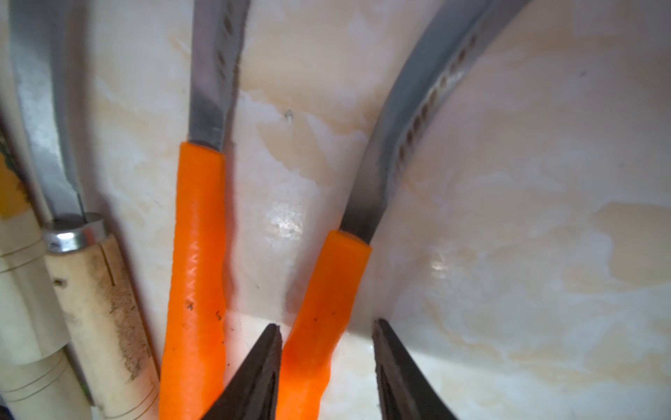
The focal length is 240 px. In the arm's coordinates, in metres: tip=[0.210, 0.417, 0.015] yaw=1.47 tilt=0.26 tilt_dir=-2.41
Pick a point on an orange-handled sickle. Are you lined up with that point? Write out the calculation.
Orange-handled sickle: at (194, 355)
Where the gripper would land: (329, 337)
Gap right in the picture ≈ -0.055 m
Gap up in the picture ≈ -0.008 m
Picture right, in the arm's axes = (cos(yaw), sin(yaw)) = (cos(1.47), sin(1.47)) = (0.101, 0.995)
Picture up, in the arm's axes = (-sin(yaw), cos(yaw)) = (-0.995, 0.101)
Move = gap right × picture right + gap up × picture up = -0.055 × (0.101, 0.995) + (-0.008) × (-0.995, 0.101) = (0.002, -0.056) m
Goal = tip + move = (0.210, 0.417) + (0.002, -0.056) = (0.212, 0.361) m
Length of the move = √(0.002² + (-0.056)²) = 0.056 m
Lined up (within 0.02 m)? 0.056 ≥ 0.02, so no
